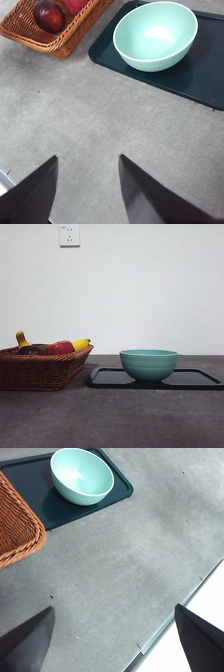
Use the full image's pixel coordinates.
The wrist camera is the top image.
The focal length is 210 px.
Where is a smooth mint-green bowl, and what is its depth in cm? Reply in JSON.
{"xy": [153, 35], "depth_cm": 37.0}
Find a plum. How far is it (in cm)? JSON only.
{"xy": [48, 15], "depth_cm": 42.7}
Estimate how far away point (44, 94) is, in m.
0.408
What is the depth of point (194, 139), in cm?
28.2
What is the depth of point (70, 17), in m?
0.480
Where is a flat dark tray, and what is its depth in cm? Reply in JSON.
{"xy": [209, 79], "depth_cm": 30.9}
